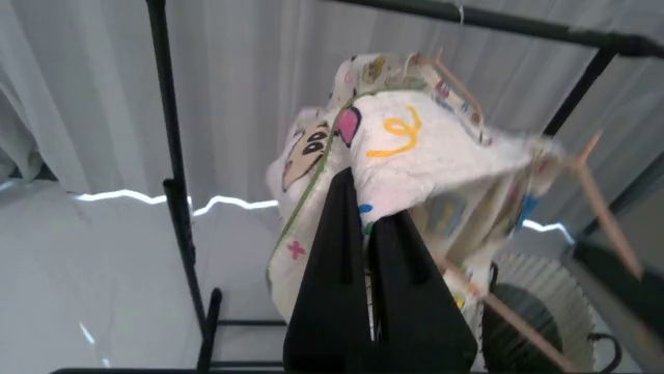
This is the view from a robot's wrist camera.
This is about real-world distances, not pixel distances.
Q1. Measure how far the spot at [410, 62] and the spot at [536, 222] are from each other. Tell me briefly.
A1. ~161.5 cm

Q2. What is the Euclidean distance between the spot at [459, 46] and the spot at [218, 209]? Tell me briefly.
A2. Straight line: 120.0 cm.

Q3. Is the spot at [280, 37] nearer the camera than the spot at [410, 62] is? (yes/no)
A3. no

